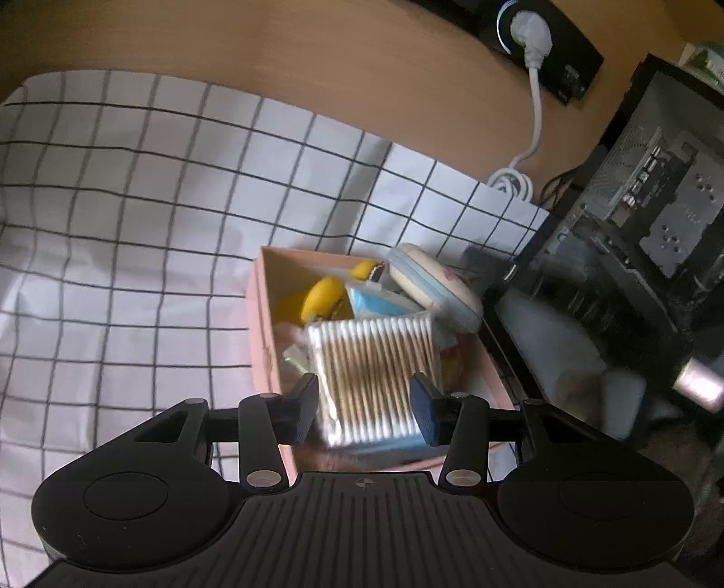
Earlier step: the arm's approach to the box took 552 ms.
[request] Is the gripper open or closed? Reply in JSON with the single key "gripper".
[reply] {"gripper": "open"}
[request] Find the real distance, not the image one, between the pink box at 260,326 and the dark open computer case at 634,217. In millimetres, please.
[reply] 360
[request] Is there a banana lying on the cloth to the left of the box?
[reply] No, there is no banana lying on the cloth there.
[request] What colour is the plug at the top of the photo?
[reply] The plug is white.
[request] Distance between the spot at 380,301 and the checked cloth at 135,217 please
In millimetres, please.
[reply] 215
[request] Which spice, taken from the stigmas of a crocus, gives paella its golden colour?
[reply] Saffron
[request] Guess how far the checked cloth at 135,217 is from the lens. In millimetres, please.
[reply] 231
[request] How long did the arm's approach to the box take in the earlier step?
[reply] 552 ms
[request] I'm wondering how far the spot at pixel 310,107 is from the spot at pixel 505,252. In millimetres, please.
[reply] 274
